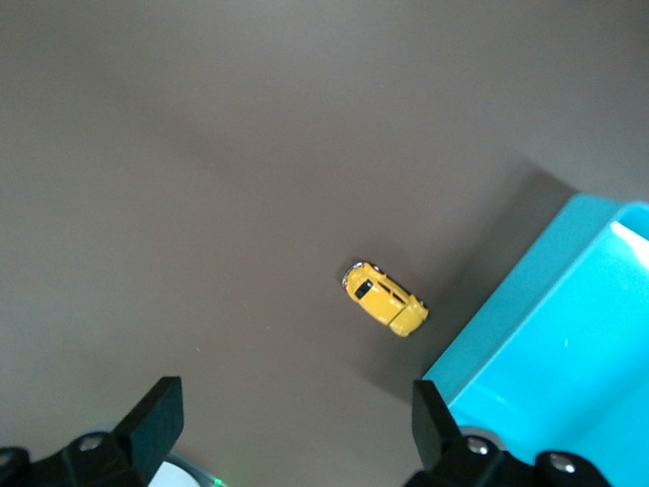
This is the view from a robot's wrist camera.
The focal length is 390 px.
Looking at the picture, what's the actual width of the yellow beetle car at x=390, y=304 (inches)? 1.9 in.
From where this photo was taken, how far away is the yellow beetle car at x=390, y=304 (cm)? 44.6 cm.
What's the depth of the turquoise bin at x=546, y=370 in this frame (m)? 0.474 m.
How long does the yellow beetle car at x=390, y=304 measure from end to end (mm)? 106 mm.
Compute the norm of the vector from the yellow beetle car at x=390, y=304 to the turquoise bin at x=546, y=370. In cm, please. 21.4 cm.
